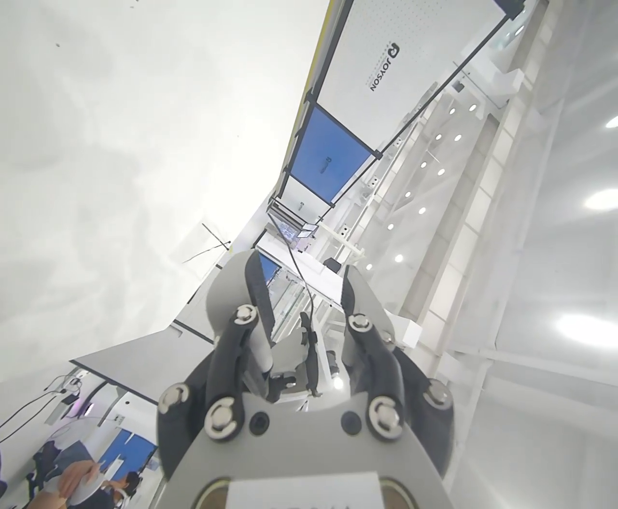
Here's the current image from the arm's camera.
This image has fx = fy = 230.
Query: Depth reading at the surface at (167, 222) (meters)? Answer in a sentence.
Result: The distance from the camera to the surface at (167, 222) is 0.29 m.
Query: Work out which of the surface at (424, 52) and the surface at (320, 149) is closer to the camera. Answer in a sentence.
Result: Of the surface at (424, 52) and the surface at (320, 149), nearest the camera position is the surface at (424, 52).
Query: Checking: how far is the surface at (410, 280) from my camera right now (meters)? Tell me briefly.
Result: The surface at (410, 280) is at a depth of 5.40 m.
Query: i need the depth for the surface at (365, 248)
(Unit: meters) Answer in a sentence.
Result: From the viewpoint of this photo, the surface at (365, 248) is 7.02 m away.
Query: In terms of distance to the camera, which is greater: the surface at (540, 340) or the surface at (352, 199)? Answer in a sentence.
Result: Between the surface at (540, 340) and the surface at (352, 199), the more distant from the lens is the surface at (352, 199).
